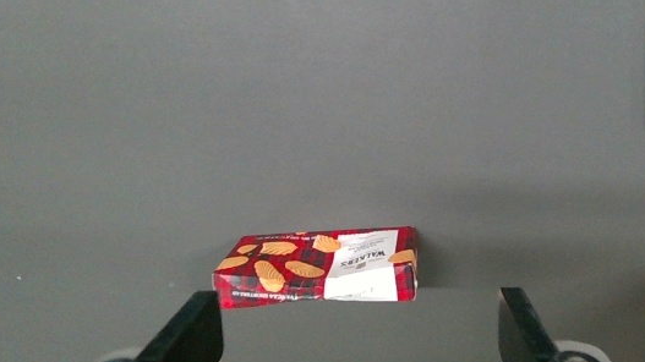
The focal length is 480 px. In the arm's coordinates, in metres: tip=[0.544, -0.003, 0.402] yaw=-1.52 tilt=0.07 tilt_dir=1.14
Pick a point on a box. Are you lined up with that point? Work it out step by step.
Box: pixel (321, 267)
Spot straight below the gripper: (399, 140)
Offset right in the picture ≈ -0.083 m
Offset up in the picture ≈ -0.127 m
Picture right, in the arm's axes = (cos(yaw), sin(yaw)) = (cos(-1.52), sin(-1.52)) = (0.051, -0.999)
Picture up, in the arm's axes = (-sin(yaw), cos(yaw)) = (0.999, 0.051)
Move = offset right × picture right + offset up × picture up = -0.083 × (0.051, -0.999) + (-0.127) × (0.999, 0.051) = (-0.131, 0.076) m
Target = tip + move = (0.544, -0.003) + (-0.131, 0.076) = (0.413, 0.073) m
Distance to move = √((-0.131)² + 0.076²) = 0.151 m
Lined up (within 0.02 m)? 0.151 ≥ 0.02, so no
